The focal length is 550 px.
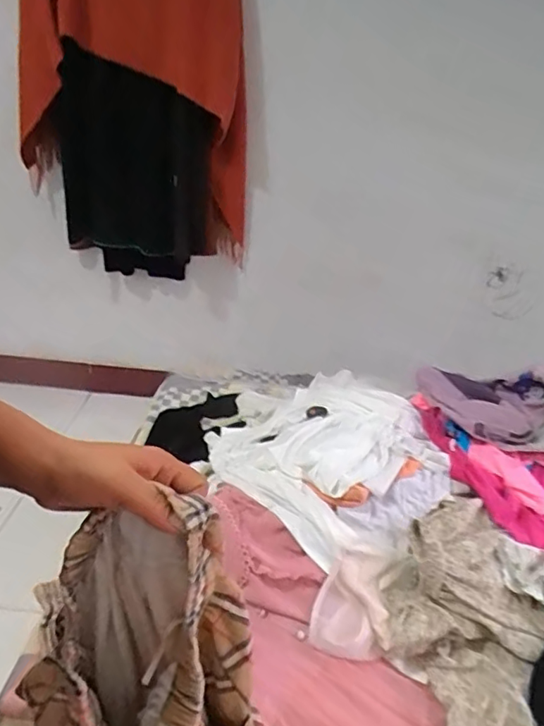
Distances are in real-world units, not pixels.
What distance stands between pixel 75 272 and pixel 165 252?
0.385m

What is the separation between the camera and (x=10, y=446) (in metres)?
0.380

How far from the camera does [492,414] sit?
1.135m

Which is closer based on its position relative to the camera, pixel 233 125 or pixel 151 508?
pixel 151 508

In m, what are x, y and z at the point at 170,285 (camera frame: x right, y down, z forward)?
(-0.350, -0.267, 1.889)

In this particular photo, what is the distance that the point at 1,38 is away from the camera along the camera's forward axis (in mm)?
1490

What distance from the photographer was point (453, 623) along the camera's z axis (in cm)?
72.9

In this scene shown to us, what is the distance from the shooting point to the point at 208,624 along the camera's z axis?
42.3 cm

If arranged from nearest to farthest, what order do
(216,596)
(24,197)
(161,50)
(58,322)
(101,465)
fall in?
1. (101,465)
2. (216,596)
3. (161,50)
4. (24,197)
5. (58,322)

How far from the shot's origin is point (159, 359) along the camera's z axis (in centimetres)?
196.9

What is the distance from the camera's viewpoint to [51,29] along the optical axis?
145.1 centimetres

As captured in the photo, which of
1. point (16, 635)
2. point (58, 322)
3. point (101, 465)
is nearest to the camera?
point (101, 465)

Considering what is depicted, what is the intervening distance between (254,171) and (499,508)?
1.247 meters

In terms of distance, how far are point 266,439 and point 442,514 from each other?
13.79 inches

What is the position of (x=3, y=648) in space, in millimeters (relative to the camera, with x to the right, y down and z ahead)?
(-604, 641, 1236)

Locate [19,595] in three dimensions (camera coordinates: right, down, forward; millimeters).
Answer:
(-683, 628, 1488)

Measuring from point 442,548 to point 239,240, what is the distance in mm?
1243

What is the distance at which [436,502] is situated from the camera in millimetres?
872

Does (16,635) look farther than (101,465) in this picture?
Yes

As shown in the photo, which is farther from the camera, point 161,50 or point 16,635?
point 161,50

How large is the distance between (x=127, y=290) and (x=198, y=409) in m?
0.787

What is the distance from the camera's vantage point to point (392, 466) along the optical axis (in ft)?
2.920

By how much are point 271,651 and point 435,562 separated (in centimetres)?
25.7
